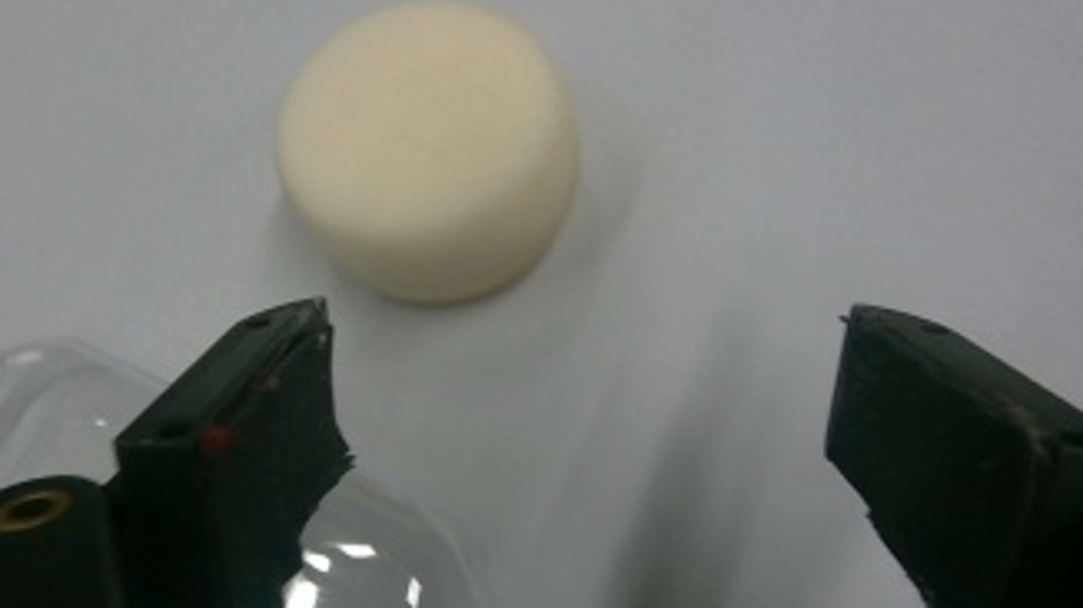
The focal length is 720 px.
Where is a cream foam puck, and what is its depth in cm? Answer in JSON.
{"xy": [430, 141], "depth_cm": 14.8}
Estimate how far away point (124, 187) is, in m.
0.21
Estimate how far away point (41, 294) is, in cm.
19.7
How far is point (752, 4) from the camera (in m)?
0.20
